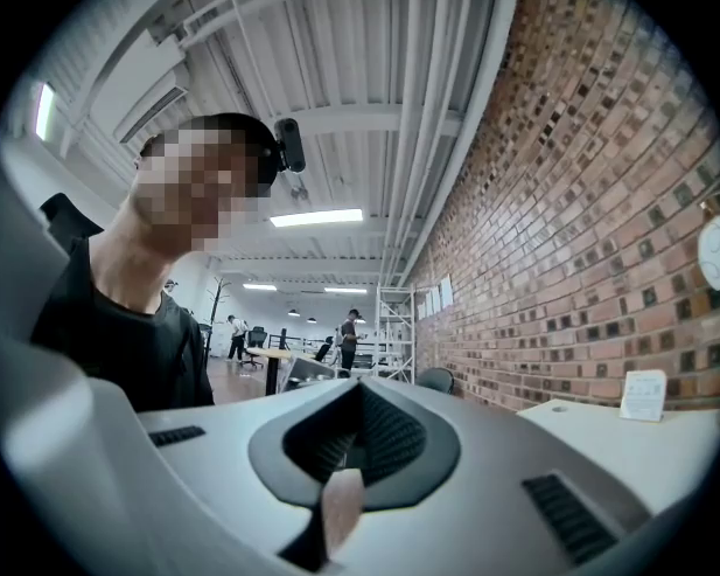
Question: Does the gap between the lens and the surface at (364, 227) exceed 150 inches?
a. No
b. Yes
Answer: a

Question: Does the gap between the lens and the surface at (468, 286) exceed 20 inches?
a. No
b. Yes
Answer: b

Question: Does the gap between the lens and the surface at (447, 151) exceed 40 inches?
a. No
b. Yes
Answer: b

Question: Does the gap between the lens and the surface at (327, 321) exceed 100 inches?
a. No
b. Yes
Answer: b

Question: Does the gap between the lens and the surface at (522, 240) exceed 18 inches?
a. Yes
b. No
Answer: a

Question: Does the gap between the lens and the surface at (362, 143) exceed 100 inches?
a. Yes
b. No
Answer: b

